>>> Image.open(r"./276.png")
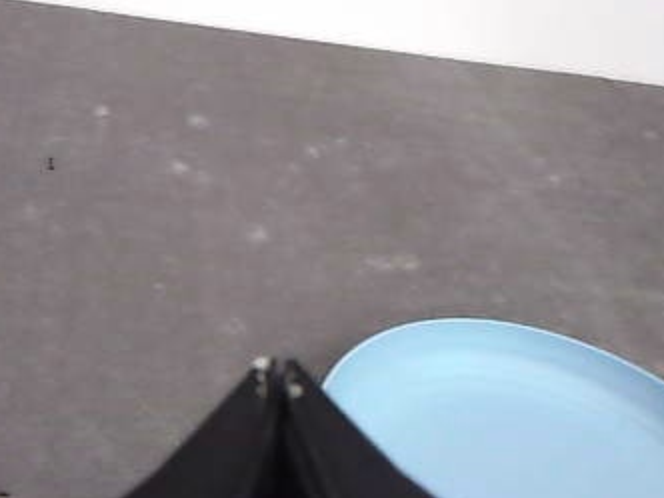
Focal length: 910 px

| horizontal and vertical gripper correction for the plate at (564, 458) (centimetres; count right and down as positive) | (+12.4, +16.8) |
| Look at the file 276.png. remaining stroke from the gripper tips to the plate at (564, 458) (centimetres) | 21.6 |
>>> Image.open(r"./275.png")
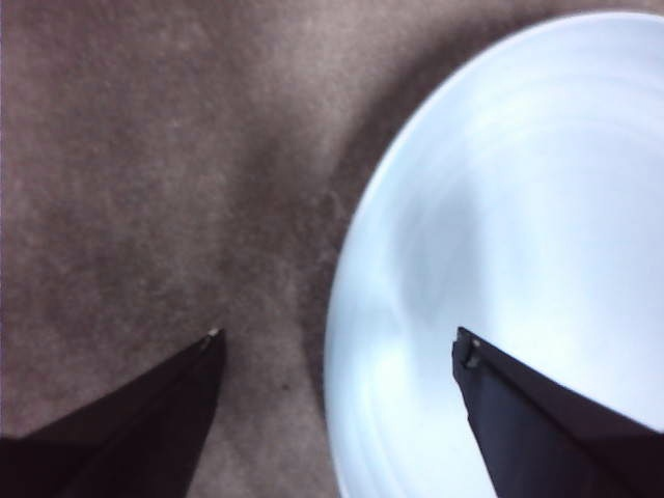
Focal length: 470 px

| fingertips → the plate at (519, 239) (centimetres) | 7.1 |
